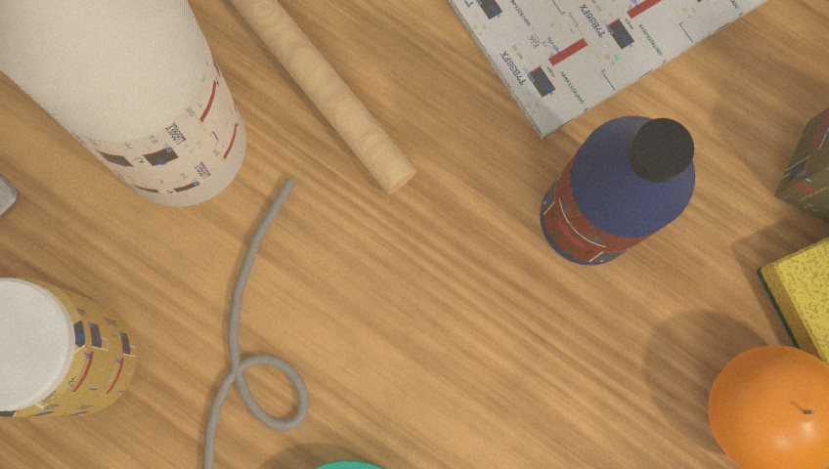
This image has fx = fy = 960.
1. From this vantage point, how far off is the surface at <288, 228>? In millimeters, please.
631 mm.
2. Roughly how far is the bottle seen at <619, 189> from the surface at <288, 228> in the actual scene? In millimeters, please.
232 mm.
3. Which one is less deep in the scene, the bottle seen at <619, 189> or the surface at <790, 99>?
The bottle seen at <619, 189>.
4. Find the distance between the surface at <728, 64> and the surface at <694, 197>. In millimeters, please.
99 mm.
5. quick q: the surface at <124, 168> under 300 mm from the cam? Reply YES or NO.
NO.
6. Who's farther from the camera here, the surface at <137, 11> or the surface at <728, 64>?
The surface at <728, 64>.
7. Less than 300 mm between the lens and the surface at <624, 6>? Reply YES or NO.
NO.
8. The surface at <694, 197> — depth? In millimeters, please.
645 mm.
